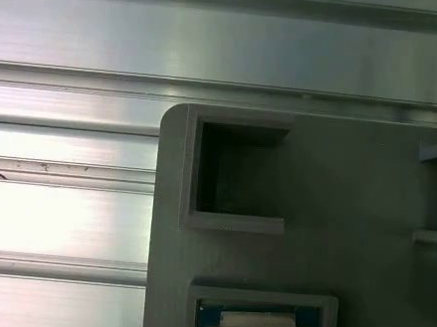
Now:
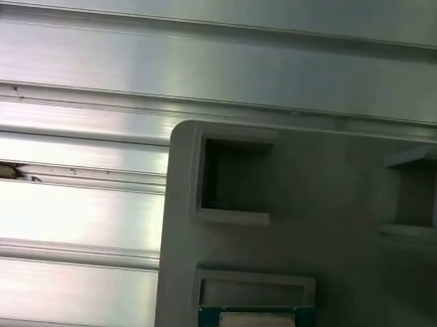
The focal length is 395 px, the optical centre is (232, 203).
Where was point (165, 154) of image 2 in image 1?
[154, 146]
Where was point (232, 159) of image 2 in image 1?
[235, 152]
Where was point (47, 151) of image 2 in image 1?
[13, 143]
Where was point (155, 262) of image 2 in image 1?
[143, 276]
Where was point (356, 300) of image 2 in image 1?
[386, 322]
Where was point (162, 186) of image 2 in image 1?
[151, 184]
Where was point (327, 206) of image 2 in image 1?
[351, 208]
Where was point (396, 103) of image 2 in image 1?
[432, 85]
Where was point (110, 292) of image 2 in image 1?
[89, 312]
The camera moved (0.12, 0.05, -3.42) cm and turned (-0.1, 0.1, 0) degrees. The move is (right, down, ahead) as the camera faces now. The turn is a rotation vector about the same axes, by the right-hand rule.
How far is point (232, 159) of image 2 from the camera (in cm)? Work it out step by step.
In image 1: (235, 152)
Lens distortion: small
Corrected for the turn = (235, 152) rotated by (0.1, -0.1, 0) degrees = (234, 151)
Shift in y = 151 - 159 = -8 px, too small to triangulate
Depth by eye ≈ 19.4 cm
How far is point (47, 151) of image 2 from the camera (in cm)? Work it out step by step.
In image 1: (13, 143)
Lens distortion: small
Corrected for the turn = (13, 143) rotated by (0.1, -0.1, 0) degrees = (12, 142)
Shift in x = 12 - 47 = -35 px
Pixels from centre = 12 - 232 = -220 px
Depth = (focal length * move right - pixels from centre * move ahead) / shift = (395 * 0.12 - (-220) * (-3.42)) / (-35) = (47.4 - 752.4) / (-35) = -705 / (-35) = 20.1 cm
